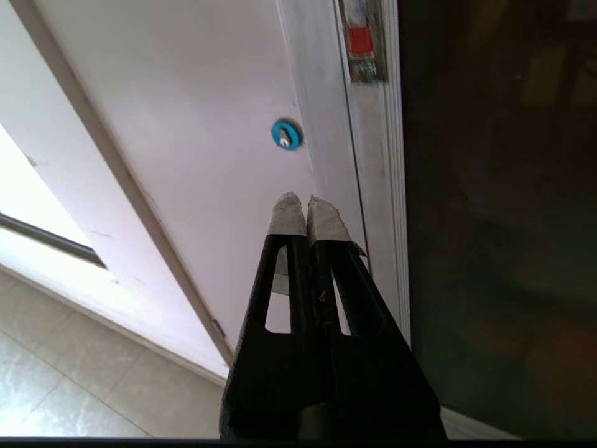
What's the length of the vector from the spot at (92,298) to the fire hydrant cabinet at (331,156)?
=> 1831 millimeters
What's the length of the vector from the spot at (61,86) to the spot at (83,84)?
=> 41 millimeters
What's the length of the vector from the spot at (388,37) to the spot at (96,424)?
=> 1883 millimeters
What's the length of the vector from the spot at (28,130) to the spot at (240,290)?
=> 653 millimeters
Could you figure out which of the fire hydrant cabinet at (331,156) and the spot at (28,130) is farther away?
=> the spot at (28,130)
Could you check which is nearer to the camera, the spot at (61,86) or the spot at (388,37)?
=> the spot at (388,37)
Tell me how far into the scene the spot at (92,298) sits, measured from the camera.
=> 1792 millimeters
The spot at (83,84) closer than the spot at (240,290)? True or false?
=> true
